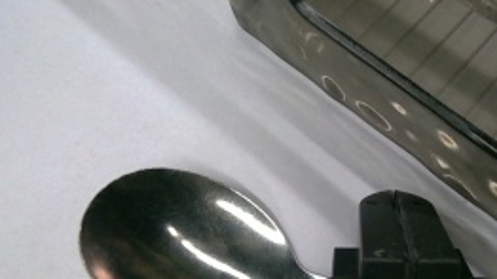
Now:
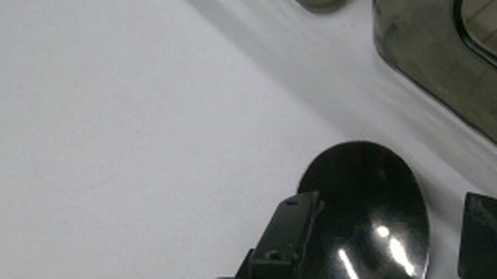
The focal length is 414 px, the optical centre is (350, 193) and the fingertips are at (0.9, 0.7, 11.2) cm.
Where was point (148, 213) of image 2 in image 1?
out of view
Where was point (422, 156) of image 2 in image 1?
[288, 135]
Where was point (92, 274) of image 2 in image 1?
out of view
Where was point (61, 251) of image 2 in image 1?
out of view
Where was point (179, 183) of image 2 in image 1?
[21, 183]
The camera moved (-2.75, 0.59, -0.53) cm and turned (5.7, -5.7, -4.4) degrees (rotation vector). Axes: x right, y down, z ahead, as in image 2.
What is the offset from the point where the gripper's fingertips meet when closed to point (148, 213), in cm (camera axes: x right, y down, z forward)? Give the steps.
Match in image 1: out of view, so can't triangulate
Estimated depth ≈ 12.7 cm
Right of the camera = (x − centre x) × depth / focal length = (148 − 350) × 12.7 / 414 = -6.2 cm
Down from the camera = (y − centre y) × depth / focal length = (213 − 193) × 12.7 / 414 = 0.6 cm
Offset = (right, down, depth) − fingertips = (-6.2, 0.6, 12.7) − (0.9, 0.7, 11.2) = (-7.1, -0.1, 1.5) cm
Between the fingers? no
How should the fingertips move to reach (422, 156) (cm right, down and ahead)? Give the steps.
Match in image 1: (288, 135)
Lens distortion: small
Corrected for the turn = (288, 135) rotated by (-5.7, 5.7, 4.4) degrees = (333, 174)
Shift in x = 333 − 422 = -89 px
Pixels from centre = 333 − 350 = -17 px
Depth = (focal length × move right − pixels from centre × move ahead) / shift = (414 × (-2.75) − (-17) × (-0.53)) / (-89) = (-1138.5 − 9.01) / (-89) = -1147.51 / (-89) = 12.9 cm
Right of the camera = (x − centre x) × depth / focal length = (422 − 350) × 12.9 / 414 = 2.2 cm
Down from the camera = (y − centre y) × depth / focal length = (156 − 193) × 12.9 / 414 = -1.2 cm
Offset = (right, down, depth) − fingertips = (2.2, -1.2, 12.9) − (0.9, 0.7, 11.2) = (1.3, -1.9, 1.7) cm
Between the fingers? no
